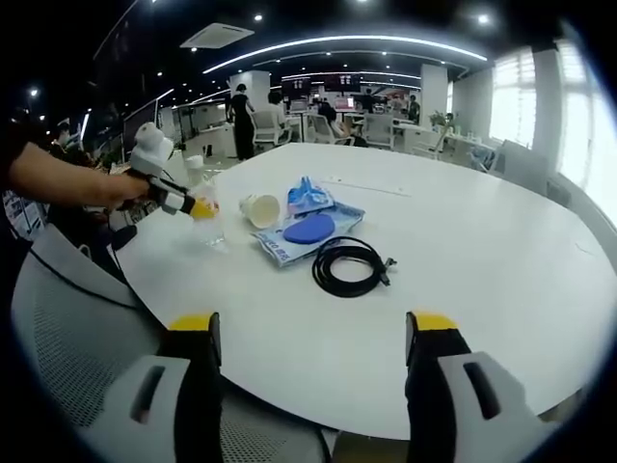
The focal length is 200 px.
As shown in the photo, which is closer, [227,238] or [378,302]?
[378,302]

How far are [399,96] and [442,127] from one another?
2.739m

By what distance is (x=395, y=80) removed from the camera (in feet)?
13.706

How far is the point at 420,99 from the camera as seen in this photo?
4124mm

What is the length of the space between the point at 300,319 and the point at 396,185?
0.527 m

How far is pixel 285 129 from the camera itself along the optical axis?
117.82 inches

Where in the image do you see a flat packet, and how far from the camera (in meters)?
(318, 236), 0.369 meters

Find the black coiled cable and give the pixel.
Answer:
[349,265]

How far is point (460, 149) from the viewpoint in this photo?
221.0 cm

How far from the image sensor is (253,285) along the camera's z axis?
0.968 feet

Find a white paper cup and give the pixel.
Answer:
(258, 209)

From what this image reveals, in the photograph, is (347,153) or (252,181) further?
(347,153)

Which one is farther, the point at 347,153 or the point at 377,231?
the point at 347,153

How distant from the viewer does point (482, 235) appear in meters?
0.365

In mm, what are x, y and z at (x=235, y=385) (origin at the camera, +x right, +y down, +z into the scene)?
(-84, 175, 163)

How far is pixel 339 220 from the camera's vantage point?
1.375 feet

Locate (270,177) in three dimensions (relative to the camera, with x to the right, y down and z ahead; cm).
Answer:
(-14.7, -17.8, 69.8)

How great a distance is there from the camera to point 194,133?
4.773 m

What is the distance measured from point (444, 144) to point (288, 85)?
287.6cm

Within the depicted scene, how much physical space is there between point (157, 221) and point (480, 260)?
81.6cm
